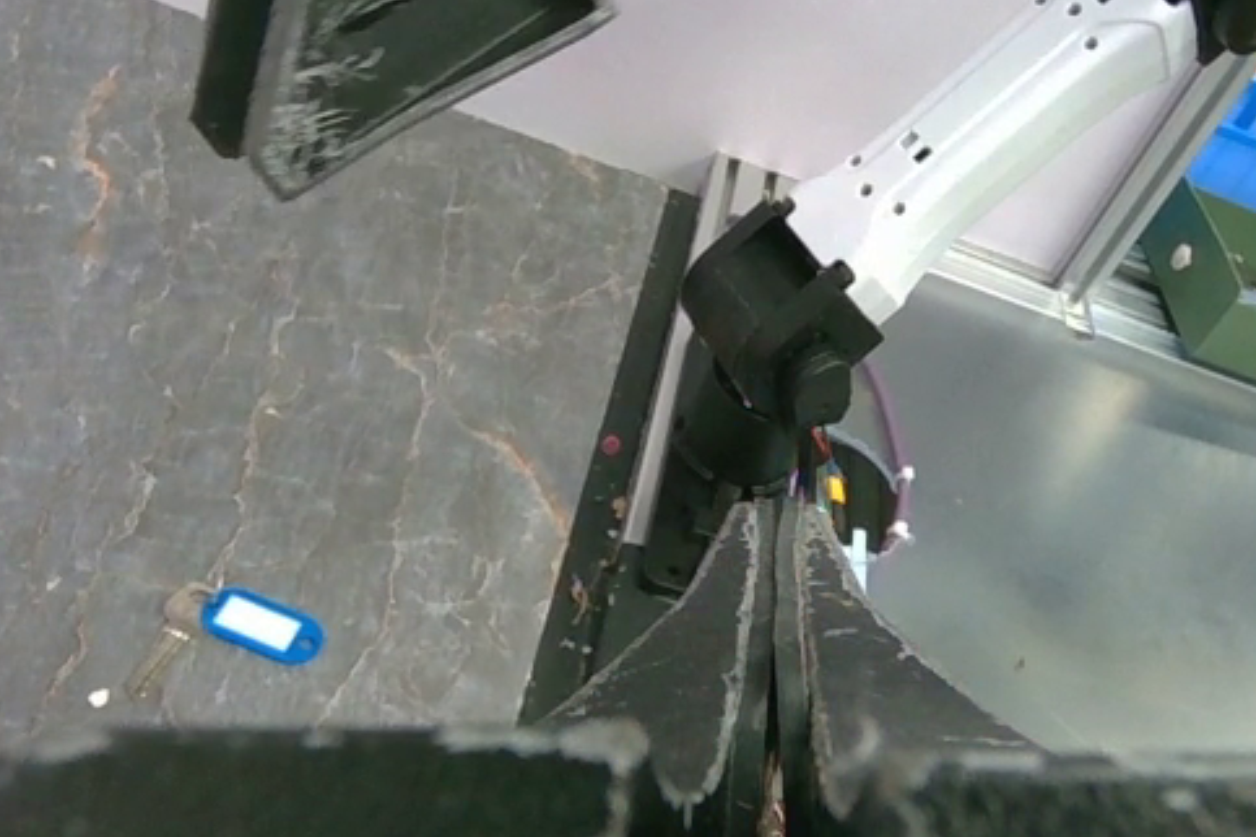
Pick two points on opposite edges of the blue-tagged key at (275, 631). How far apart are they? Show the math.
True size: about 4.8 cm
Edge pixels: (209, 605), (320, 649)
Apparent size = sqrt((320 - 209)^2 + (649 - 605)^2) = 119 px
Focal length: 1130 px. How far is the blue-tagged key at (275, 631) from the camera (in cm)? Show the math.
Depth = focal length * true size / apparent size = 1130 * 4.8 / 119 = 45.6 cm
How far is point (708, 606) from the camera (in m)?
0.104
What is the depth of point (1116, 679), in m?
0.612
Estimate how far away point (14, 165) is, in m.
0.580
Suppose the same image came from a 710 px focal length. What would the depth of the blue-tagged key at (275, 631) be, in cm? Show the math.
Depth = focal length * true size / apparent size = 710 * 4.8 / 119 = 28.6 cm
